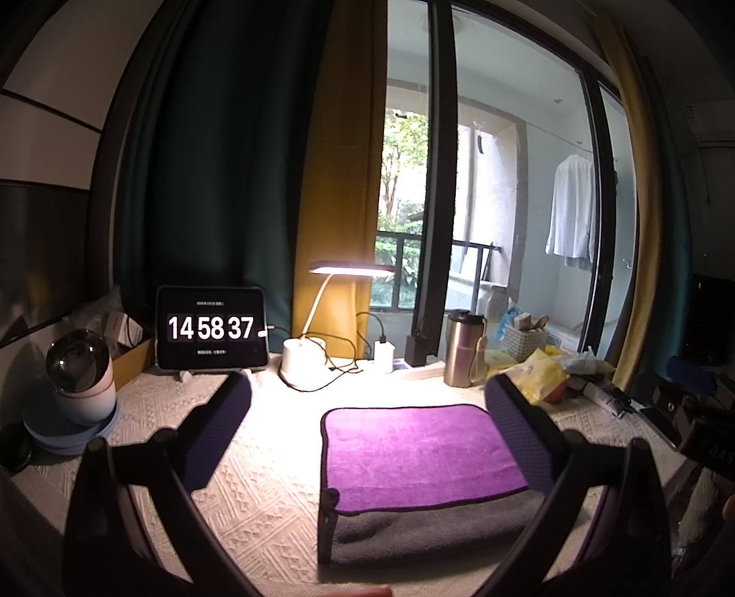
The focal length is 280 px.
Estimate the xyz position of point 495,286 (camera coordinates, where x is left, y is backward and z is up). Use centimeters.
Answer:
(-117.5, -234.6, 8.9)

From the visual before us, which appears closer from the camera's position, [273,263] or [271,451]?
[271,451]

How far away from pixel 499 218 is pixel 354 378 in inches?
95.35

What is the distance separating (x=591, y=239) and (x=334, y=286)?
180.0cm

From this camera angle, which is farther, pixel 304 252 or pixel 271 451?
pixel 304 252

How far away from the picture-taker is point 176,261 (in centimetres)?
54.9

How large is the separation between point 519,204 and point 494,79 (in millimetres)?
1258

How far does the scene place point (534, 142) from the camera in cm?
201.3

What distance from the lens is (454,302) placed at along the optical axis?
271.4 centimetres

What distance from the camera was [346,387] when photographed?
0.55 m

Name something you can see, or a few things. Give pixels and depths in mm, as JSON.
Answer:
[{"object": "folded towel", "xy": [413, 454], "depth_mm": 356}, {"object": "cream patterned tablecloth", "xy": [257, 481], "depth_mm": 273}, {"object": "tablet clock", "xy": [212, 329], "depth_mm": 528}, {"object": "lit desk lamp", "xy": [302, 358], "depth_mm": 560}]

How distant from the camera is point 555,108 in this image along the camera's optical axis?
1874 mm

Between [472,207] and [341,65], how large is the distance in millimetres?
2647

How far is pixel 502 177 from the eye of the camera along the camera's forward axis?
7.476 feet

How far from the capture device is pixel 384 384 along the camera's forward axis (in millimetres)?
578

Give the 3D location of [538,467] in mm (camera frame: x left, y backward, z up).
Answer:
(-54, -63, -53)

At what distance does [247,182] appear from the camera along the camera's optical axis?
1.756ft

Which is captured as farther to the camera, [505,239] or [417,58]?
[505,239]
